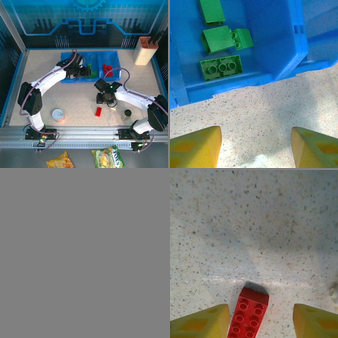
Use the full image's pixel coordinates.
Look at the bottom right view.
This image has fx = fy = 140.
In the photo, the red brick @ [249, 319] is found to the left of the gripper.
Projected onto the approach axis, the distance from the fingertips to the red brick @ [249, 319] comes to 39 millimetres.
